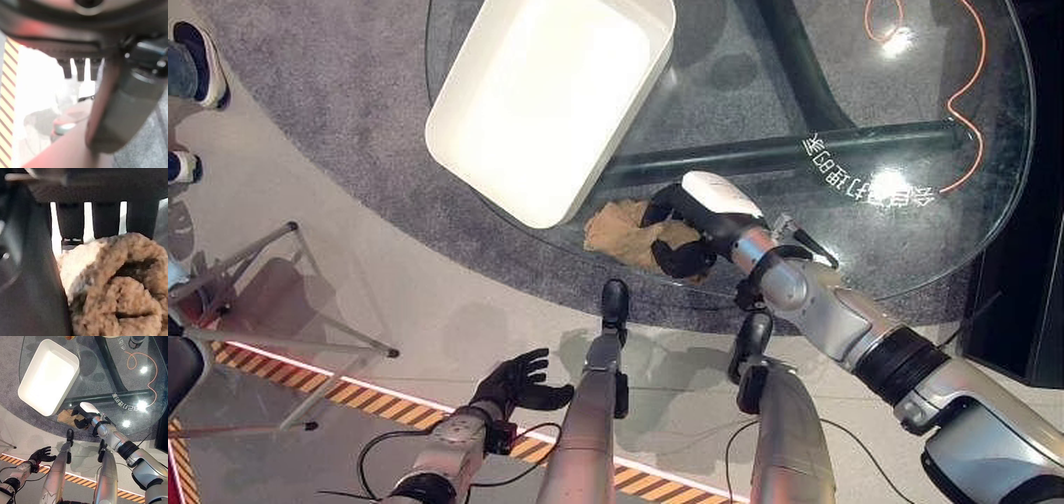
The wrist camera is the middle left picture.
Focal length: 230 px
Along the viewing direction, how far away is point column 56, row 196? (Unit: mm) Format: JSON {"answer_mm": 74}
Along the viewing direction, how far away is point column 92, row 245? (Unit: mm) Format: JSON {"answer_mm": 84}
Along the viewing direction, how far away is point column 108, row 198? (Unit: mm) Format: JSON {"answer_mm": 76}
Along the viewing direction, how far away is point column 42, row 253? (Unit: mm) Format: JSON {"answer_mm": 64}
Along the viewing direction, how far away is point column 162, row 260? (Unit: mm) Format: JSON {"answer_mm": 74}
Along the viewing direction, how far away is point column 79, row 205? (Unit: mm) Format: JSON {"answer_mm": 122}
